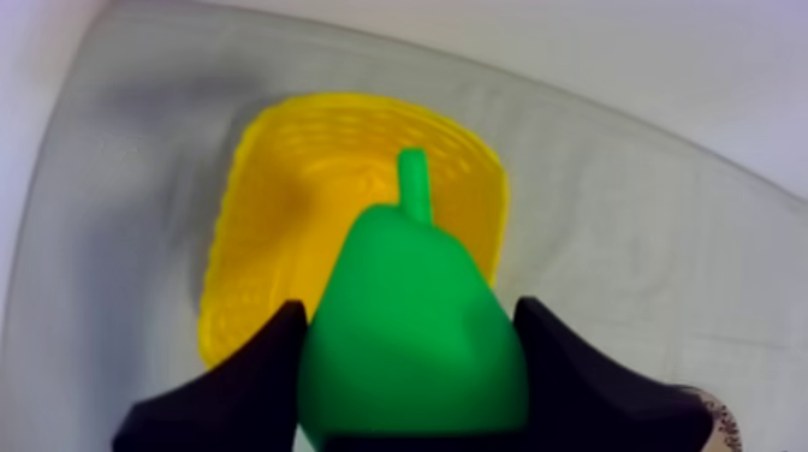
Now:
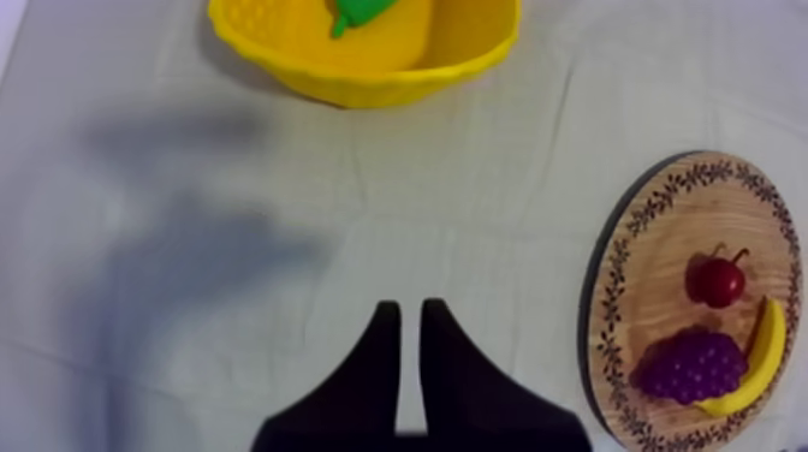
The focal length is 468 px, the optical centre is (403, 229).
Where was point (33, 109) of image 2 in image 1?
[43, 311]
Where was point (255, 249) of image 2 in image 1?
out of view
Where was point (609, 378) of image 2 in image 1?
out of view
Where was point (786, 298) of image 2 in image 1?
out of view
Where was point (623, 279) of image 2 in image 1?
out of view
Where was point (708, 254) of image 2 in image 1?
out of view
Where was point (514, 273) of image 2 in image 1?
out of view
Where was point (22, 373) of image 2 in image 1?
out of view
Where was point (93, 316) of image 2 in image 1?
out of view
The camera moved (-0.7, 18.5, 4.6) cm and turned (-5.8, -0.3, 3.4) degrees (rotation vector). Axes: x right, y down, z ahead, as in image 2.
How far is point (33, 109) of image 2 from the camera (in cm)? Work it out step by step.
In image 1: (43, 311)
Lens distortion: too large to triangulate
Estimated depth ~ 33.5 cm
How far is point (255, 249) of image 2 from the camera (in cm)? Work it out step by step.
In image 1: out of view, so can't triangulate
Estimated depth ~ 36.2 cm
